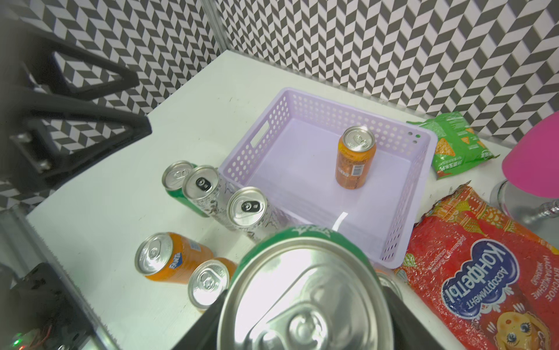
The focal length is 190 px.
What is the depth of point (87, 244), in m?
0.414
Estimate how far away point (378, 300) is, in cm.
6.8
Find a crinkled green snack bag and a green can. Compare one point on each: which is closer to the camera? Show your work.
Crinkled green snack bag: pixel (461, 152), depth: about 40.1 cm
Green can: pixel (305, 297), depth: about 6.7 cm
Compare the depths: 6.7 < 40.1
Closer: green can
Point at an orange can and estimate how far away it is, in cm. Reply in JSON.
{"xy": [169, 255], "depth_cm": 26.7}
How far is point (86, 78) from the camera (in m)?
0.508
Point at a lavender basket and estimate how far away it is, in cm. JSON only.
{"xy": [282, 159], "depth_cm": 46.4}
